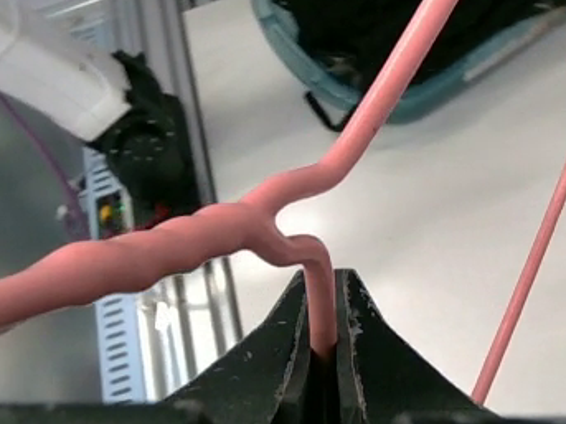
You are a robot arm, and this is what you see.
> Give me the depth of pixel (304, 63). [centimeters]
Around 59.3 centimetres.
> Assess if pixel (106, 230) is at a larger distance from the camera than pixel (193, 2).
No.
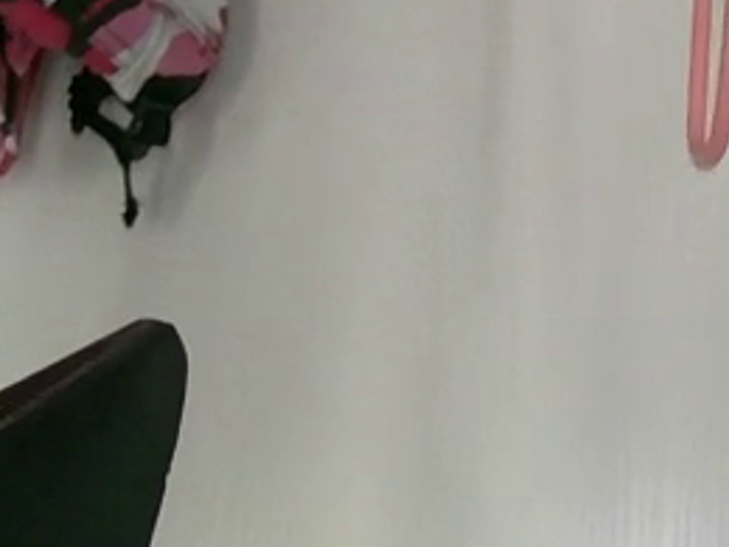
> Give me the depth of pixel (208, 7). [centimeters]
Around 49.9 centimetres.
